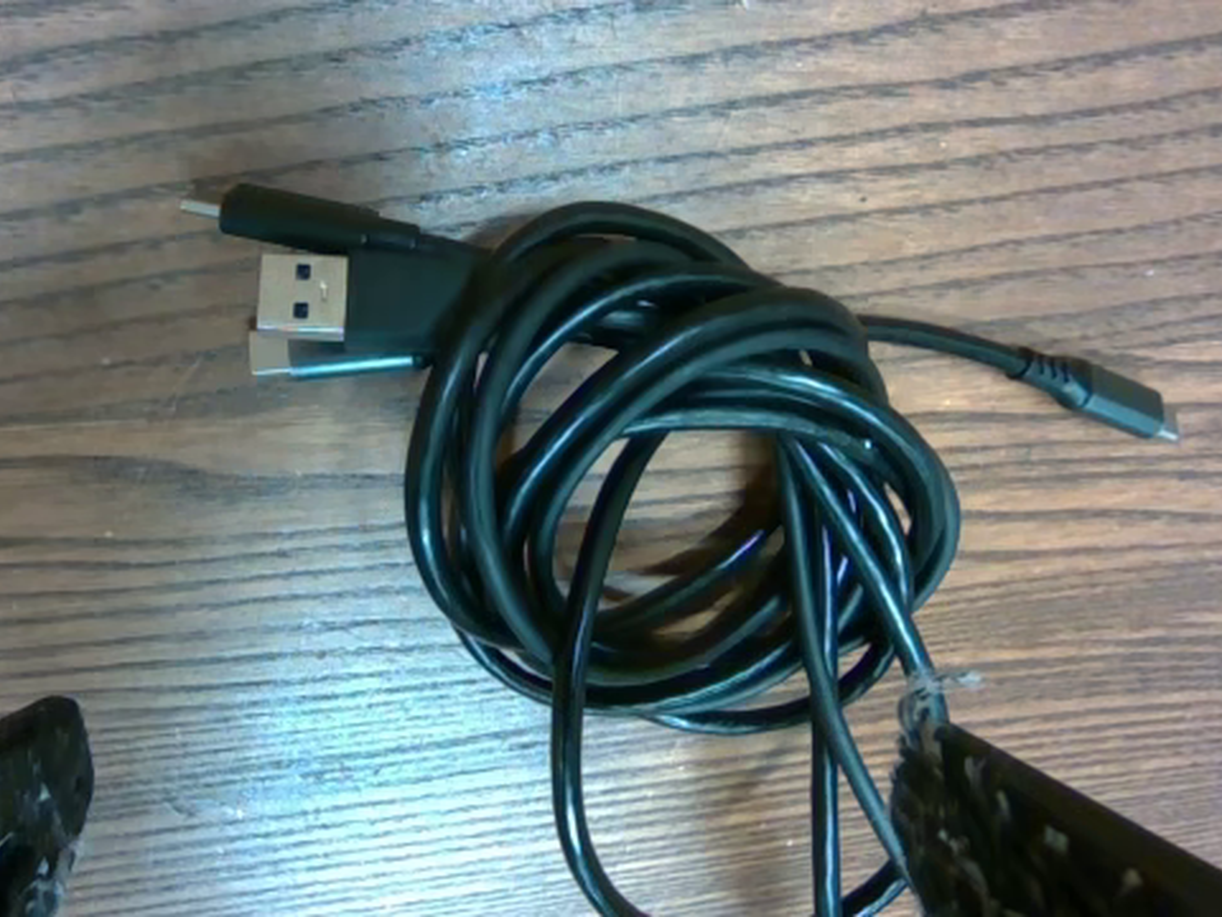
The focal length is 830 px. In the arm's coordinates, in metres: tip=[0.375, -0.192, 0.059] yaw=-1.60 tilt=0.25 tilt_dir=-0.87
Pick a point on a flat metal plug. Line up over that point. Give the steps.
Flat metal plug: pixel (306, 289)
Spot straight below the gripper: (455, 615)
Error right in the picture ≈ -0.019 m
Error up in the picture ≈ 0.048 m
Picture right, in the arm's axes = (cos(yaw), sin(yaw)) = (cos(-1.60), sin(-1.60)) = (-0.029, -1.000)
Picture up, in the arm's axes = (-sin(yaw), cos(yaw)) = (1.000, -0.029)
Move = error right × picture right + error up × picture up = -0.019 × (-0.029, -1.000) + 0.048 × (1.000, -0.029) = (0.049, 0.018) m
Target = tip + move = (0.375, -0.192) + (0.049, 0.018) = (0.424, -0.174) m
Distance to move = √(0.049² + 0.018²) = 0.052 m
Lined up to begin with (within 0.02 m)? 0.052 ≥ 0.02, so no
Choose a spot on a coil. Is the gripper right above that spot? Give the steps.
Coil: pixel (805, 357)
Spot straight below the gripper: (455, 615)
Error right in the picture ≈ 0.056 m
Error up in the picture ≈ 0.039 m
Picture right, in the arm's axes = (cos(yaw), sin(yaw)) = (cos(-1.60), sin(-1.60)) = (-0.029, -1.000)
Picture up, in the arm's axes = (-sin(yaw), cos(yaw)) = (1.000, -0.029)
Move = error right × picture right + error up × picture up = 0.056 × (-0.029, -1.000) + 0.039 × (1.000, -0.029) = (0.037, -0.057) m
Target = tip + move = (0.375, -0.192) + (0.037, -0.057) = (0.412, -0.249) m
Distance to move = √(0.037² + (-0.057)²) = 0.068 m
Lined up (within 0.02 m)? 0.068 ≥ 0.02, so no
